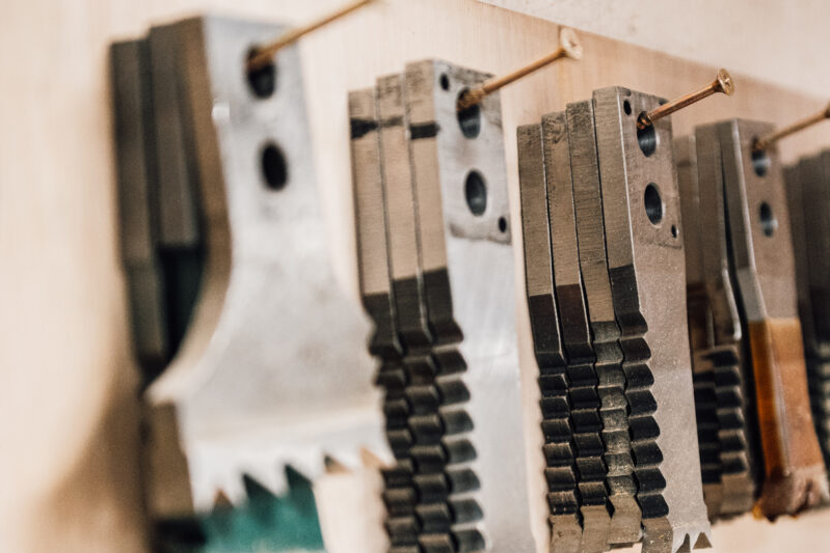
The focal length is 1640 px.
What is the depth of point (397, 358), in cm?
40.4
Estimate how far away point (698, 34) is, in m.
0.545
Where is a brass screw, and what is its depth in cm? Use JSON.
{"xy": [510, 78], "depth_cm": 40.5}
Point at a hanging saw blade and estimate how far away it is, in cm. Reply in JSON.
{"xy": [476, 315], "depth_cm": 40.3}
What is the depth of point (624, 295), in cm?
42.5
